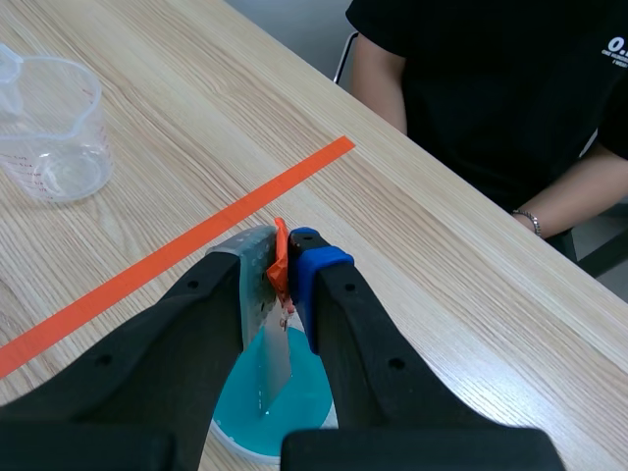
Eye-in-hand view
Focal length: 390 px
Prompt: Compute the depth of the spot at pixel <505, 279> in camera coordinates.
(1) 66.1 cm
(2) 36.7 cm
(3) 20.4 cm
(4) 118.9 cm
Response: (2)

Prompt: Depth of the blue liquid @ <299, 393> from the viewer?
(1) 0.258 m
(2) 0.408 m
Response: (1)

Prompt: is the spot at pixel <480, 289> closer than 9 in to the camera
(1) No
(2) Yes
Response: (1)

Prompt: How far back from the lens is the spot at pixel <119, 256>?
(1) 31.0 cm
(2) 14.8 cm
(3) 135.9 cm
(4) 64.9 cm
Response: (1)

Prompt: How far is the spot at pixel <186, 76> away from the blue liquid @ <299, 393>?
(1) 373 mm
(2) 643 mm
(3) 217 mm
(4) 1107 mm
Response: (1)

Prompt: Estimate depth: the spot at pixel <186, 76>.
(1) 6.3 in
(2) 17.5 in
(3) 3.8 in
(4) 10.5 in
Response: (2)

